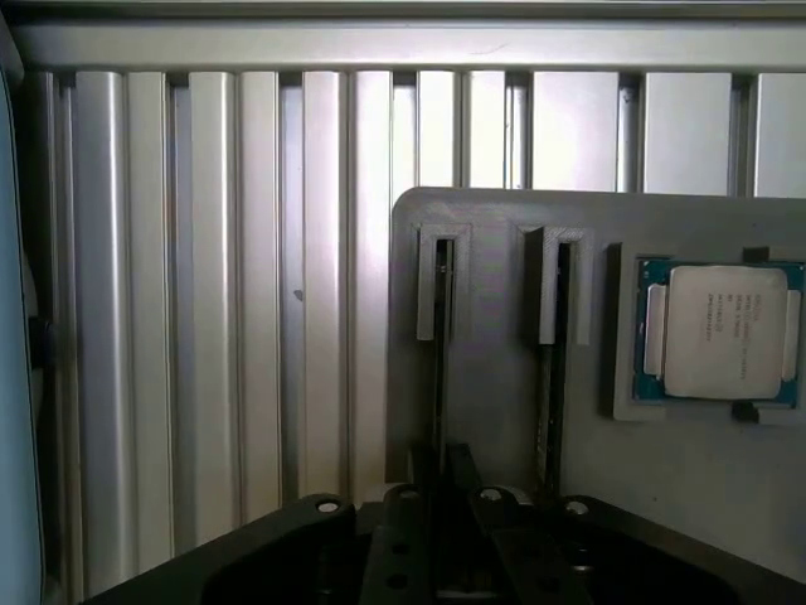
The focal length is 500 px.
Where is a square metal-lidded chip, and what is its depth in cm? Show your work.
Position in the image: (726, 320)
Endpoints: (722, 399), (728, 266)
Size in the image = √((728 − 722)² + (399 − 266)²) = 133 px
Actual size ≈ 4.2 cm
Depth = focal length × actual size ÷ size in the image = 500 × 4.2 ÷ 133 = 15.8 cm
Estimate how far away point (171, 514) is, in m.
0.179
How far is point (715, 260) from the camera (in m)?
0.167
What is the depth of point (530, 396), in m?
0.169
